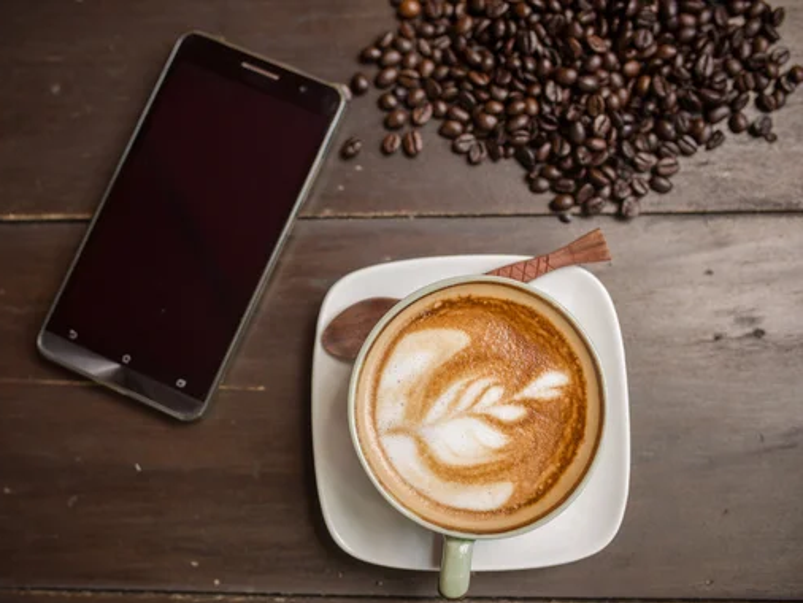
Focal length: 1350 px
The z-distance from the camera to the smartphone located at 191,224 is 576 mm.
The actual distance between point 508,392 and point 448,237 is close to 88 mm.
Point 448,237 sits 572 mm from the camera.
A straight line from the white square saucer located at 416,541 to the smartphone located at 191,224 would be 164 mm long.
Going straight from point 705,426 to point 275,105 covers 225 mm.
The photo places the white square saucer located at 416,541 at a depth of 539 mm.
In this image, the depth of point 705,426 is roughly 565 mm.
